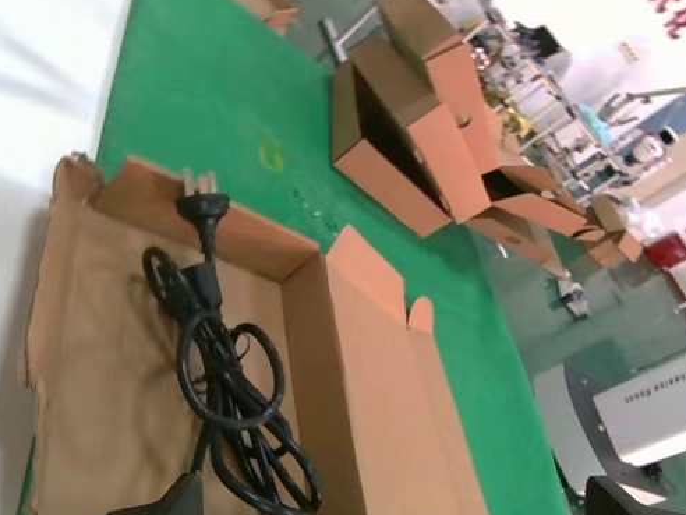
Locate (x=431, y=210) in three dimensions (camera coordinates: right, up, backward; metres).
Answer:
(0.119, 0.063, -0.733)

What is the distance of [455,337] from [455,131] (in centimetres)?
24.8

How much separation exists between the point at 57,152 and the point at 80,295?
127 millimetres

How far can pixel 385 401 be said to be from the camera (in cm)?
45.5

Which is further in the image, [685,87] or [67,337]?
[685,87]

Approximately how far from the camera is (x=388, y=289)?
1.867ft

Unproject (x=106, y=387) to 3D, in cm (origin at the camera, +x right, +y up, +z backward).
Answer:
(-13.9, -7.7, -32.3)

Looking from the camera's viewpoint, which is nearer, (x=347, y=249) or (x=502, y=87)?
(x=347, y=249)

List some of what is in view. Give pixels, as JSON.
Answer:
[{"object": "single cord", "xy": [232, 399]}]

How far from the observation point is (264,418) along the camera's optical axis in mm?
306

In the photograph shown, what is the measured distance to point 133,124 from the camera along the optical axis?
0.470 m

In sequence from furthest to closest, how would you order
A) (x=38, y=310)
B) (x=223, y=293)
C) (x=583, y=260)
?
1. (x=583, y=260)
2. (x=223, y=293)
3. (x=38, y=310)

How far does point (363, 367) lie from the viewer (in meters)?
0.443

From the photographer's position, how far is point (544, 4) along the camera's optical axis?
15.950ft

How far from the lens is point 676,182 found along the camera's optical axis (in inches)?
236.61

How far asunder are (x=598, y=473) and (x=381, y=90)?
1.946m

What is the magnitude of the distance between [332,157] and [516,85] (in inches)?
187.00

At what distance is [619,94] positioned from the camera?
537.5cm
